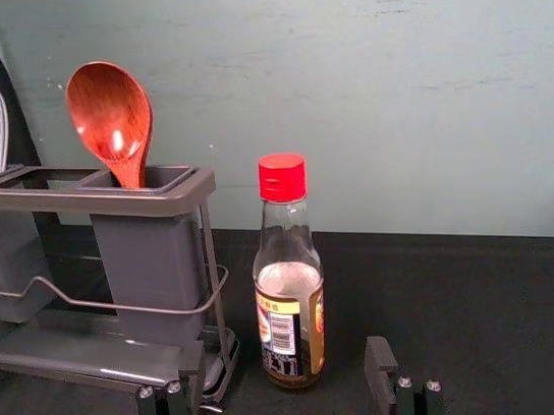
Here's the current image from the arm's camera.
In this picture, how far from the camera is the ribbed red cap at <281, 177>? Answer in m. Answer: 0.232
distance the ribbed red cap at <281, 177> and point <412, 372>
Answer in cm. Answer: 20.2
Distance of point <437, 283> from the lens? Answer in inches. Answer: 16.2
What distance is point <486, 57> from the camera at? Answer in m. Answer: 0.679
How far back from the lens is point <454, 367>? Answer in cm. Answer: 32.3
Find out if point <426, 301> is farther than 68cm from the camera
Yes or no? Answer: no
